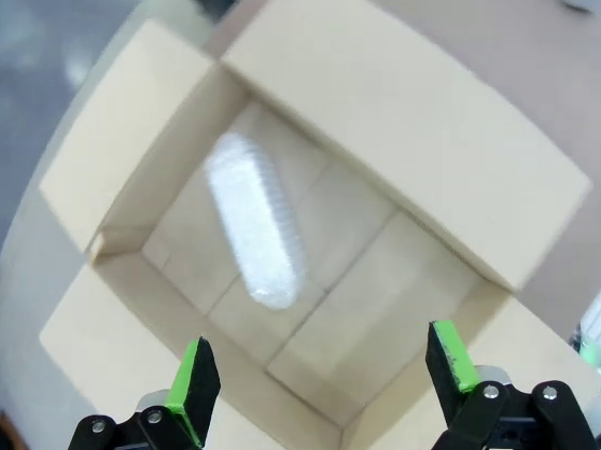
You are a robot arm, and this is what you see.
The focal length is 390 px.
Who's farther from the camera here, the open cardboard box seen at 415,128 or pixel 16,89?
pixel 16,89

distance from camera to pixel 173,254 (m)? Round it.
0.47 metres

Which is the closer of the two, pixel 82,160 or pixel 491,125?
pixel 491,125

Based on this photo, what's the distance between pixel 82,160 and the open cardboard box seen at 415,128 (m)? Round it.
0.34 metres

